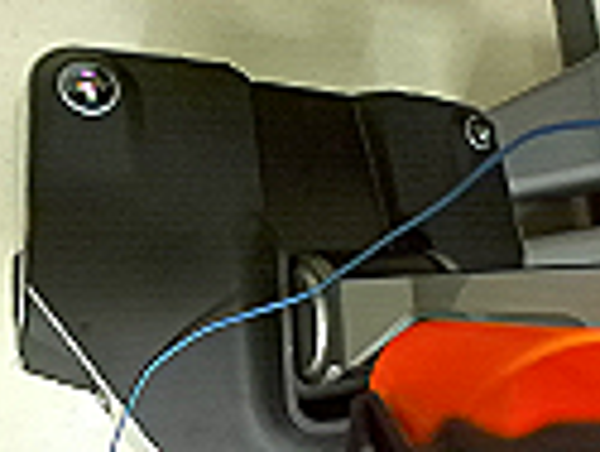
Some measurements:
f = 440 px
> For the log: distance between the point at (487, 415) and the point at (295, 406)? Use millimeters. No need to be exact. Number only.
317
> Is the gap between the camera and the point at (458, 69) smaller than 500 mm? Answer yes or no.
no
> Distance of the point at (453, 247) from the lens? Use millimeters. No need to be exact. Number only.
598
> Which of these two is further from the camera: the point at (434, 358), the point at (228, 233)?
point at (228, 233)
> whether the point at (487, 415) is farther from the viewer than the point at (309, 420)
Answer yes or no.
no
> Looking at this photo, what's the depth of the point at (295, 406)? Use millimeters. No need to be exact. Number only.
407
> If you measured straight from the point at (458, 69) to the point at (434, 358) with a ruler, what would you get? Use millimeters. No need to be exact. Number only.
1091
